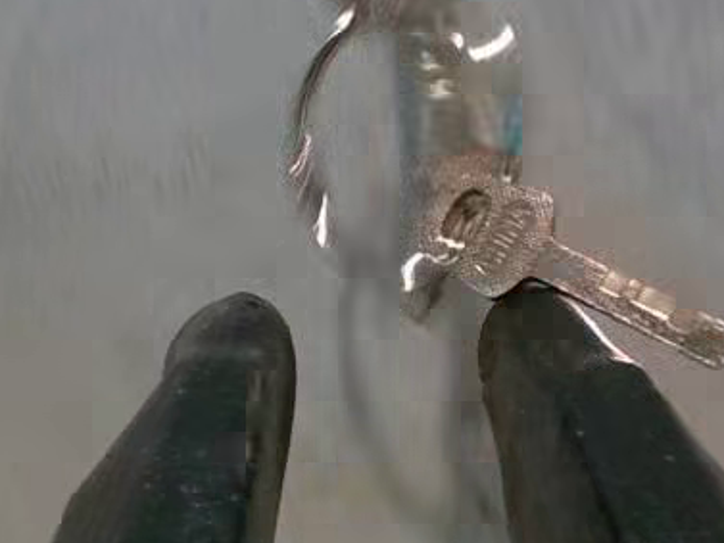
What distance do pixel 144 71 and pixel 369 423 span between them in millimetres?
94

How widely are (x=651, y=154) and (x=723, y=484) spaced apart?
71 millimetres

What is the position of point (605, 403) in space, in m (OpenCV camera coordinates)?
(0.022, 0.012, 0.071)

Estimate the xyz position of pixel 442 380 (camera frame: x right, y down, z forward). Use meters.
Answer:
(0.016, 0.023, 0.163)

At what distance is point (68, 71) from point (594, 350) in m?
0.15

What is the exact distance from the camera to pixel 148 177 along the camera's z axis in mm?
186

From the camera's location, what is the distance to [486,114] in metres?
0.13

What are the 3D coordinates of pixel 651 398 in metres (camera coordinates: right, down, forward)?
(0.027, 0.012, 0.073)

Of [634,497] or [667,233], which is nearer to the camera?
[634,497]

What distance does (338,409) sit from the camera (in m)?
0.18

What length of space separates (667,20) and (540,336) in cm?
5.7

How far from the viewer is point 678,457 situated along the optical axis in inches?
2.57

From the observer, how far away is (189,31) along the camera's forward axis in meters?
0.16

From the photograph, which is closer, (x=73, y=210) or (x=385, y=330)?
(x=385, y=330)

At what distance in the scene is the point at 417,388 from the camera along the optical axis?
168 mm

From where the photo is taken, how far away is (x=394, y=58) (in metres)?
0.14

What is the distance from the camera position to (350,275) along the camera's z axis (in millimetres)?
165

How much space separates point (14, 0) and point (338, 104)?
92mm

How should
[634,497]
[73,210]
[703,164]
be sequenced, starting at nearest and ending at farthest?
[634,497] → [703,164] → [73,210]

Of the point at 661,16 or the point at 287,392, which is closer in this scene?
the point at 287,392

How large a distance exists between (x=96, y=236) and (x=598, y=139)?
0.448 ft

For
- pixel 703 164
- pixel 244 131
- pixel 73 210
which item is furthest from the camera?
pixel 73 210

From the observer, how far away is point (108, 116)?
0.18 m
